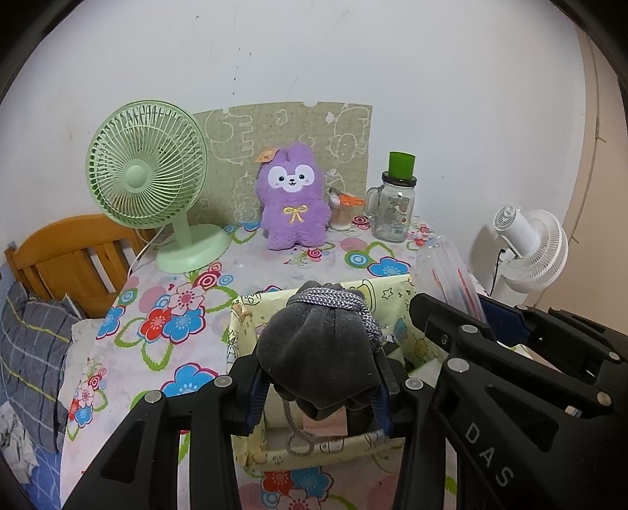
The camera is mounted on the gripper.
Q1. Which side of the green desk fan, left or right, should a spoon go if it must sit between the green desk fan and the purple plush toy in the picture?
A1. Right

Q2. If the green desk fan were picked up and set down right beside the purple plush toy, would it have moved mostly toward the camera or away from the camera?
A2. Away from the camera

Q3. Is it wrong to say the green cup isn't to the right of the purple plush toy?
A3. Yes

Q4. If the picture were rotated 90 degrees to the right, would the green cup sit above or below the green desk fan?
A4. Below

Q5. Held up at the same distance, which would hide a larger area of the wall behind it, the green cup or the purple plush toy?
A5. The purple plush toy

